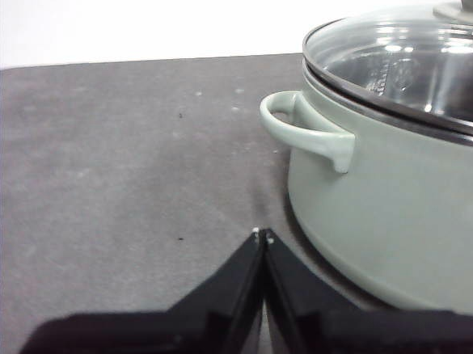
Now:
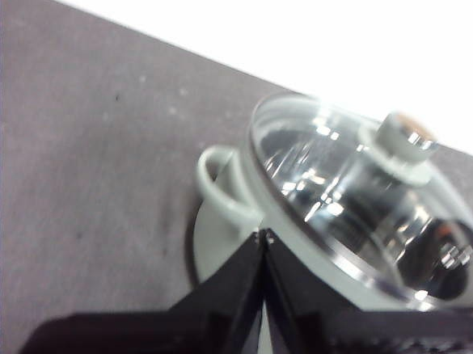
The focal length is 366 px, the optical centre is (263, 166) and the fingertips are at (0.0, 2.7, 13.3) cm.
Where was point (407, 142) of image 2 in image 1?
out of view
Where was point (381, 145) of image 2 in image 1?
[470, 10]
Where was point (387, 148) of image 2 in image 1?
out of view
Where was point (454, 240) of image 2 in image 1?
out of view
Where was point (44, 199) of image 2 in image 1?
[138, 217]
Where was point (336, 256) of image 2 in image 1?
out of view
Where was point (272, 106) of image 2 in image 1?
[321, 37]
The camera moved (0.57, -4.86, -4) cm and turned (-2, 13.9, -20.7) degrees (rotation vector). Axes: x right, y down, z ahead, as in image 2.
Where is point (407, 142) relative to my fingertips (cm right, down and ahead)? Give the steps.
Same point in image 1: out of view, so can't triangulate
Depth by eye ≈ 27.5 cm
Right of the camera = (x - centre x) × depth / focal length = (407 - 263) × 27.5 / 366 = 10.8 cm
Down from the camera = (y - centre y) × depth / focal length = (142 - 166) × 27.5 / 366 = -1.8 cm
From the fingertips = (right, down, depth) - fingertips = (10.8, -1.8, 27.5) - (0.0, 2.7, 13.3) = (10.8, -4.5, 14.2) cm
Between the fingers? no
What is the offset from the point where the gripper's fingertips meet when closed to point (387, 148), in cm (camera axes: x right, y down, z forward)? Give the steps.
Same point in image 1: out of view, so can't triangulate
Depth by eye ≈ 28.8 cm
Right of the camera = (x - centre x) × depth / focal length = (387 - 263) × 28.8 / 366 = 9.8 cm
Down from the camera = (y - centre y) × depth / focal length = (148 - 166) × 28.8 / 366 = -1.4 cm
From the fingertips = (right, down, depth) - fingertips = (9.8, -1.4, 28.8) - (0.0, 2.7, 13.3) = (9.8, -4.1, 15.5) cm
Between the fingers? no
